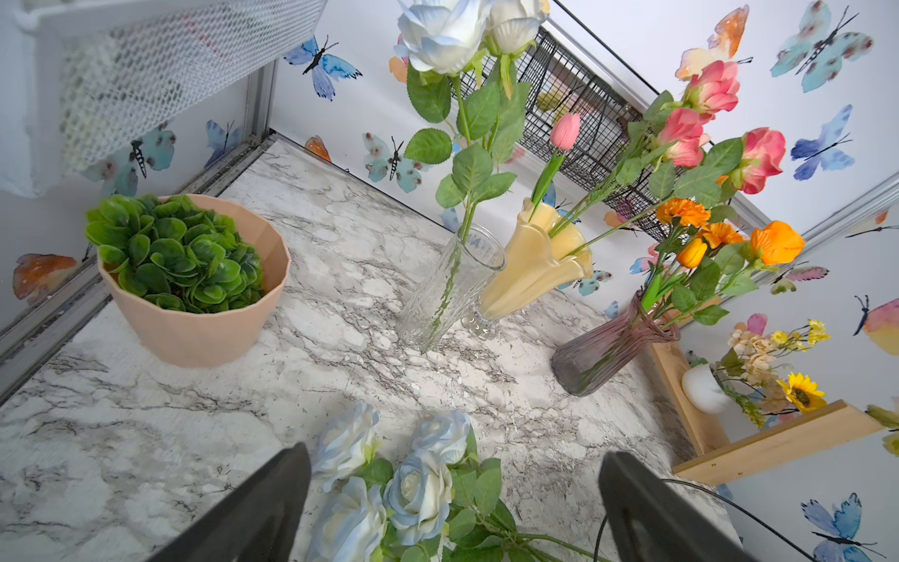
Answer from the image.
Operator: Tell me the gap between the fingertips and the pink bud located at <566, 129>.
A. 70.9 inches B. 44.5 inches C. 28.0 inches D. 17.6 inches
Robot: D. 17.6 inches
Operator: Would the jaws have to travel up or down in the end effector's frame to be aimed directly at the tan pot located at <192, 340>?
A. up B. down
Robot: B. down
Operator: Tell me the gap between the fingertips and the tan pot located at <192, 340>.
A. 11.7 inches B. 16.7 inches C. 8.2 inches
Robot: A. 11.7 inches
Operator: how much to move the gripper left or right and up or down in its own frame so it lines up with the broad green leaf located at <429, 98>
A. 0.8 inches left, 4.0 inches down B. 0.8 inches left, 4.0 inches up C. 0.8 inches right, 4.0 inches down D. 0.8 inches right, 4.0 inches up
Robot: B. 0.8 inches left, 4.0 inches up
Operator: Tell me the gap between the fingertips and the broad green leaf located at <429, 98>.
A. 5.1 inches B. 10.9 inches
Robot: B. 10.9 inches
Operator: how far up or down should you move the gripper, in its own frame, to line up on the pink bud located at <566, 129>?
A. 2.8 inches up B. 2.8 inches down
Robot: A. 2.8 inches up
